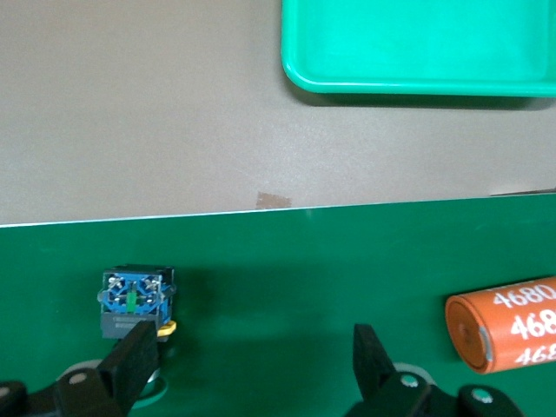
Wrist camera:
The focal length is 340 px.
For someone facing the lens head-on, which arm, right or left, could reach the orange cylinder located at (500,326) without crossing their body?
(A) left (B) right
A
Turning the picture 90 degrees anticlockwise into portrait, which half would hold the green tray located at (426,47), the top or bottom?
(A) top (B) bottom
A
